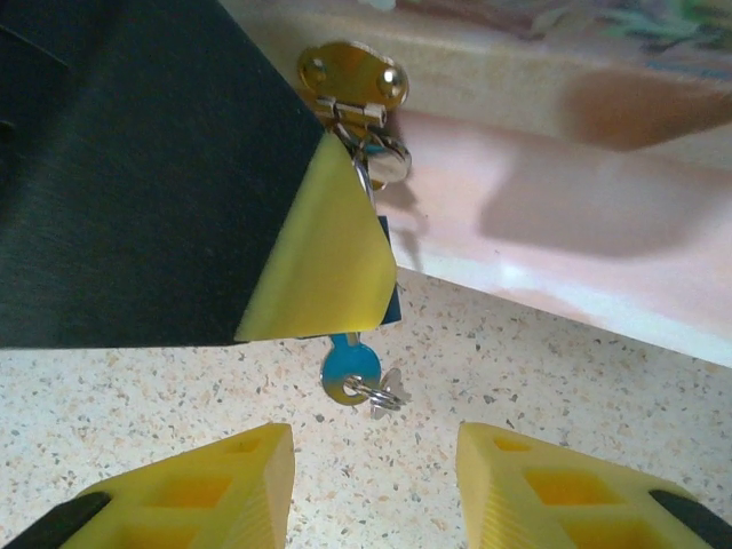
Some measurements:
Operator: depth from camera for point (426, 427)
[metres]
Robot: 0.183
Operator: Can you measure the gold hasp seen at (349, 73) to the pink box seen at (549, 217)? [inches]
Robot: 2.3
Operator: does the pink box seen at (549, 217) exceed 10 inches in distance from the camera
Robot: no
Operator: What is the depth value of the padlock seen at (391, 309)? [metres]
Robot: 0.106
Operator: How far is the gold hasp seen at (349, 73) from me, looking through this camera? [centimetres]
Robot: 9.0
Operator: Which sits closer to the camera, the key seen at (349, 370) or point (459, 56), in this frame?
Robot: point (459, 56)
